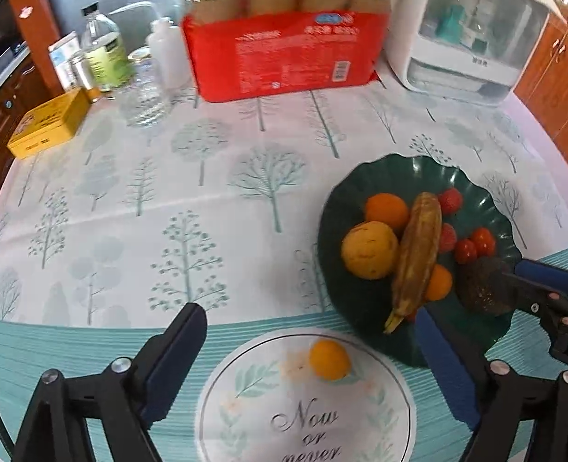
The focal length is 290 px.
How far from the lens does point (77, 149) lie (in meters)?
0.374

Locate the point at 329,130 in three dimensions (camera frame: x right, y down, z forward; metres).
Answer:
(0.061, -0.138, 0.369)

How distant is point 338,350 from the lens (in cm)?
21.9

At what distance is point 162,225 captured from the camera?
0.305 m

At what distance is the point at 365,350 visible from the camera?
0.241m

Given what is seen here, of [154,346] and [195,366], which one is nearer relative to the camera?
[154,346]

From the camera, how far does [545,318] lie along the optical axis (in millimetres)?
97

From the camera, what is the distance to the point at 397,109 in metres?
0.393

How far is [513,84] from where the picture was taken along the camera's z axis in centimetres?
34.6

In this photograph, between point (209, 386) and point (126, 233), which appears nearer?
point (209, 386)

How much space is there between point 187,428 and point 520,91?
2.414 meters

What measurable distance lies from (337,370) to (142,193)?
0.297 metres

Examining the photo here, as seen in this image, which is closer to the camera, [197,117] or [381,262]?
[381,262]

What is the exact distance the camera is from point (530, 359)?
21.5 cm

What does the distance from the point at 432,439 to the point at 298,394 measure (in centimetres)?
14.4

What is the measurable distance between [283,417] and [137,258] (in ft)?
0.729

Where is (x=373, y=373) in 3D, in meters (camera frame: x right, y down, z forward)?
(0.081, 0.132, 0.230)
